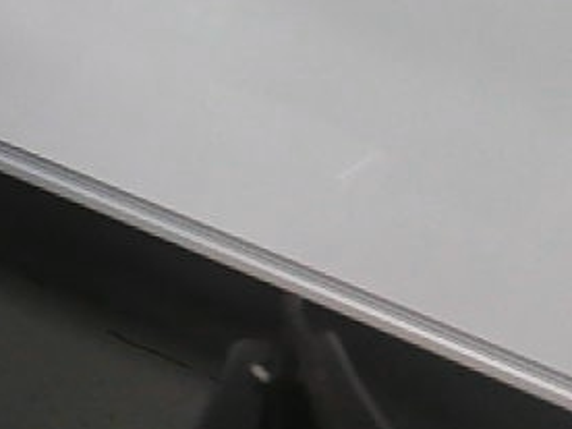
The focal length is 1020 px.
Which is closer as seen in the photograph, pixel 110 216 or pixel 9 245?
pixel 110 216

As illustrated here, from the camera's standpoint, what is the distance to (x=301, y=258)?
51.9 cm

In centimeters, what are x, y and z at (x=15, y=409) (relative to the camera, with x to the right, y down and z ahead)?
(-30.7, 22.0, 117.8)

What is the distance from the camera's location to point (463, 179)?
47.4 centimetres

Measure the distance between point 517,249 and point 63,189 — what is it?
236 millimetres

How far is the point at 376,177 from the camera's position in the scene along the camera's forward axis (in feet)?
1.60

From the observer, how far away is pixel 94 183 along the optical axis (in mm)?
538

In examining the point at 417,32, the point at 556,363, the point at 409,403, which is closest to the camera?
the point at 417,32

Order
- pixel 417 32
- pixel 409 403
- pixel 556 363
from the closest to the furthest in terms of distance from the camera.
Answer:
pixel 417 32
pixel 556 363
pixel 409 403

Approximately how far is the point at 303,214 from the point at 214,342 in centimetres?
75.2

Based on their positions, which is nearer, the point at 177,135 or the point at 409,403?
the point at 177,135

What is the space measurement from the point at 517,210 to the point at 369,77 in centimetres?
9.1

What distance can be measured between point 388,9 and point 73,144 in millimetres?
185

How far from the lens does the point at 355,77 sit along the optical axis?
46.8cm

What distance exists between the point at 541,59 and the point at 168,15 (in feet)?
0.57

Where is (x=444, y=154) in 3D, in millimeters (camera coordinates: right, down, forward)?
(73, -28, 471)

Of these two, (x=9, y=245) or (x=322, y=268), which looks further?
(x=9, y=245)

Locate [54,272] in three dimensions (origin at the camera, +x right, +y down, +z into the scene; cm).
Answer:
(-28.6, 7.1, 126.9)

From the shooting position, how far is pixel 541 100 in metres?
0.45

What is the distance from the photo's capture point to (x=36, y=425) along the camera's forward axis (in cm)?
117.0

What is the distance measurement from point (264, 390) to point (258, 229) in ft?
1.38

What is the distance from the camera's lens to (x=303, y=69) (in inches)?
18.64

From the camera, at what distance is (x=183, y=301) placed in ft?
4.14
